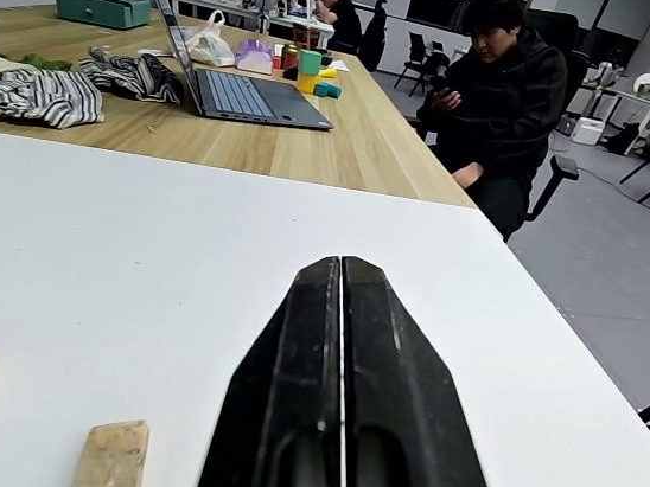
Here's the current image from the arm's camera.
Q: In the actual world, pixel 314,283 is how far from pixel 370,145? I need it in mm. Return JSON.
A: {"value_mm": 621}
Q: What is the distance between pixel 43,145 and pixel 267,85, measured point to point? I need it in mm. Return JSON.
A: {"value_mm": 542}
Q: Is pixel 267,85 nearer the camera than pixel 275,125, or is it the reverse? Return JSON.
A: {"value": "pixel 275,125"}
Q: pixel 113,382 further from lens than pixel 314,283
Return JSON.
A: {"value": true}
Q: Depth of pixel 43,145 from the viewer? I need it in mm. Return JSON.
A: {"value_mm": 380}
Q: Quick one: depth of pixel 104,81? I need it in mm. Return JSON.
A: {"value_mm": 595}
